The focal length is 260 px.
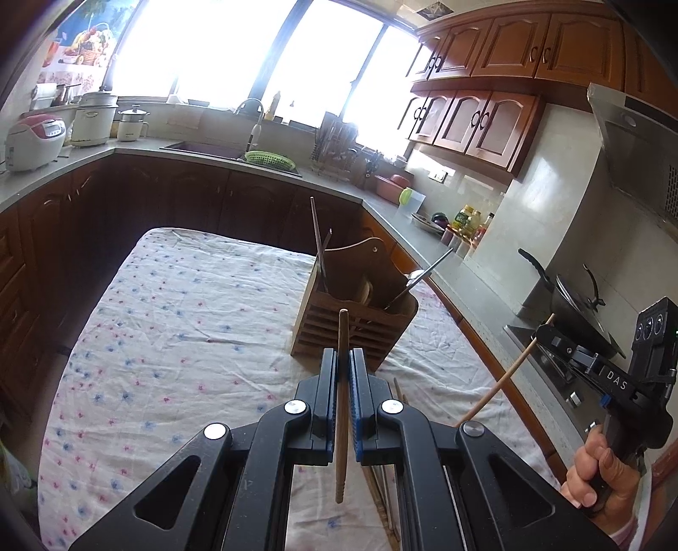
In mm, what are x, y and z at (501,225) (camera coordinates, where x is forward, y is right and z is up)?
(1030, 735, 286)

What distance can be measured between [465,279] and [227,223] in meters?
1.305

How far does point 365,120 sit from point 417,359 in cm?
185.1

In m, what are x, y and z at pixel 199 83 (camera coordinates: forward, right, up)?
(1.313, -1.051, 1.531)

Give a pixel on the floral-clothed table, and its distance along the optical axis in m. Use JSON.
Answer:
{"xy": [170, 318], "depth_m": 0.389}

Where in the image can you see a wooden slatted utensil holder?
(332,333)

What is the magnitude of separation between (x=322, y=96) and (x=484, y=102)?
3.736ft

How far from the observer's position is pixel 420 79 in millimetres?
1537

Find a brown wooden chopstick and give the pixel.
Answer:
(341, 466)

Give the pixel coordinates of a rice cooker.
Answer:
(34, 142)

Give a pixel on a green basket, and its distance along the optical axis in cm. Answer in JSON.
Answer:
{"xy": [269, 157], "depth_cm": 141.0}

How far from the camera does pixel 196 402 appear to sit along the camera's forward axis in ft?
0.975

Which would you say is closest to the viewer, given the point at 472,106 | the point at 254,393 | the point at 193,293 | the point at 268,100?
the point at 254,393

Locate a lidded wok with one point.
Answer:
(581, 310)

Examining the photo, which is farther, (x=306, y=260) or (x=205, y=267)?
(x=306, y=260)

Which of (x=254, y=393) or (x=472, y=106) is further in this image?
(x=472, y=106)

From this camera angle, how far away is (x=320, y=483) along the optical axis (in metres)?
0.271

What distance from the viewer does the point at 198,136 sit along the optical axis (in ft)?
4.803

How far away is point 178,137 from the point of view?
141.4 centimetres

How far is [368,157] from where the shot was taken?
1.829m

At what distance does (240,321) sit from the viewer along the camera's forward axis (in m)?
0.457

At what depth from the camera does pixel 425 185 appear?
1970 millimetres

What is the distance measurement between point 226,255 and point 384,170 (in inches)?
67.14
